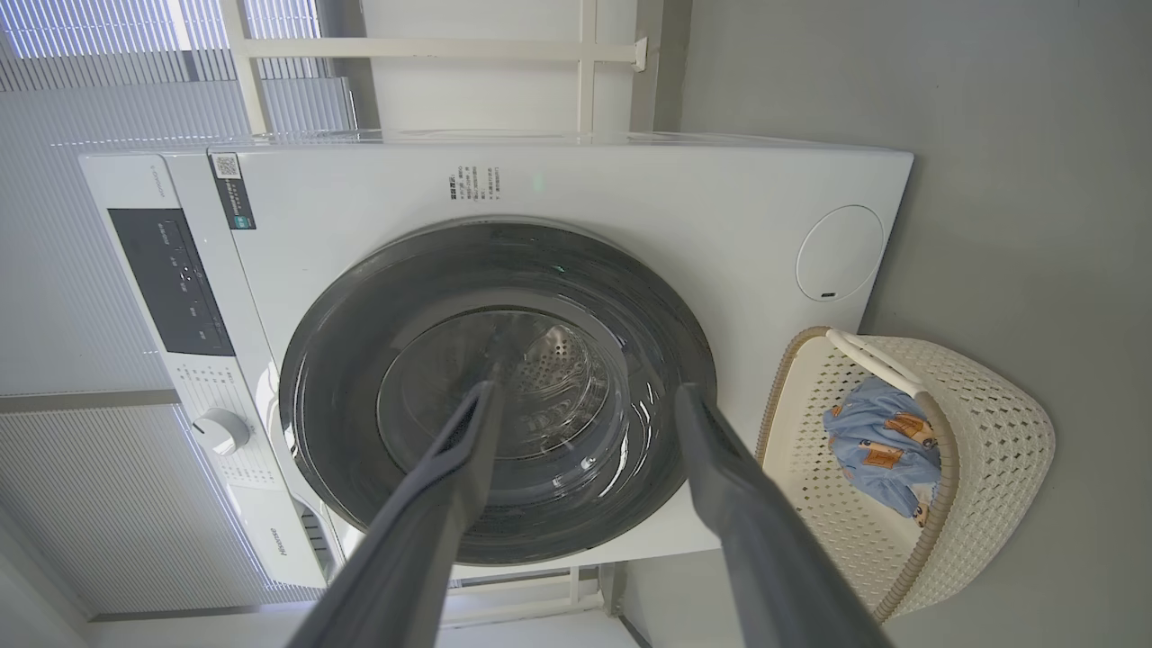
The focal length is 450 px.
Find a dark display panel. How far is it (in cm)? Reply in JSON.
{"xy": [171, 279], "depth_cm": 40.5}
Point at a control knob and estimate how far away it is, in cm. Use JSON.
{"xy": [221, 431], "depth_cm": 46.9}
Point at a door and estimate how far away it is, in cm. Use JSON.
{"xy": [359, 314], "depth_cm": 40.3}
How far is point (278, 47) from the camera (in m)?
0.907
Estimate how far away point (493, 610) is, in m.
1.725
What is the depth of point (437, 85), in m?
1.093
